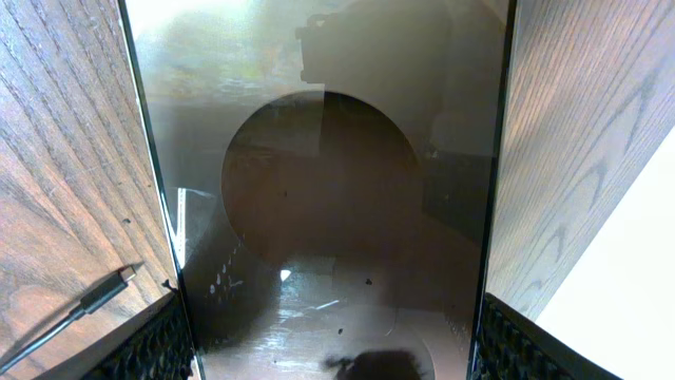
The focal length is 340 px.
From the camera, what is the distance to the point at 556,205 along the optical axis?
374mm

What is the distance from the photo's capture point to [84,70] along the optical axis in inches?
5.09

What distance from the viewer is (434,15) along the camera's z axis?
0.067 m

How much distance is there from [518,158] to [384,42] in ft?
0.840

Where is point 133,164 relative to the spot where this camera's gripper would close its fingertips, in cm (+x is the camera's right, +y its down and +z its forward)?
(-9.7, -4.6, 6.5)

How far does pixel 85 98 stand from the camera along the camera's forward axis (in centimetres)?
13.5

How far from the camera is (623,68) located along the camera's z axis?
10.30 inches

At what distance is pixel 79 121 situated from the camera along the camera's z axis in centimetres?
14.0

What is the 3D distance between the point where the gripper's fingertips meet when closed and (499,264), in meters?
0.385

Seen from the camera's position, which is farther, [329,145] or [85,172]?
[85,172]

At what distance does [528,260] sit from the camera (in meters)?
0.456

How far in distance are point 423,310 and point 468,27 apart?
0.065 m

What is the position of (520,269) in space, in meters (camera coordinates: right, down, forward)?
(0.245, 0.108, 0.464)

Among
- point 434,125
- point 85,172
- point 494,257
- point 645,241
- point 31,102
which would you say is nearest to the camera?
point 434,125

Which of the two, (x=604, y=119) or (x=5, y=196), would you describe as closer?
(x=5, y=196)

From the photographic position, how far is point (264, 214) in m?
0.081

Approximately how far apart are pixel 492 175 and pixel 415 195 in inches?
0.68

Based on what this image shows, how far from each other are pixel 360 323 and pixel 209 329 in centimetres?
3.9

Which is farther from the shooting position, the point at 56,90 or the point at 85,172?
the point at 85,172

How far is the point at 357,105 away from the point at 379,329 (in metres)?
0.056

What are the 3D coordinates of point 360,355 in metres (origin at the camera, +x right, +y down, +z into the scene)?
(0.005, 0.043, 0.090)

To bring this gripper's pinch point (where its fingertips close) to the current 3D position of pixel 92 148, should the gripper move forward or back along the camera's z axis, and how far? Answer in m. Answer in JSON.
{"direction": "forward", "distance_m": 0.053}

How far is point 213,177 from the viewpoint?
0.259ft

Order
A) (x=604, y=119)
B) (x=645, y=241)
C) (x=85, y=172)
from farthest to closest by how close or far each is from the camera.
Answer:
(x=645, y=241), (x=604, y=119), (x=85, y=172)

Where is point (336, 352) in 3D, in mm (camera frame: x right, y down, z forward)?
(-1, 42, 90)

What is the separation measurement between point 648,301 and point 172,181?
61.5 cm

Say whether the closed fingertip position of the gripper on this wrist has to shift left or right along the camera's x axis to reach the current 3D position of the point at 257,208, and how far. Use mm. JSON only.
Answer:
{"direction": "left", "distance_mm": 18}
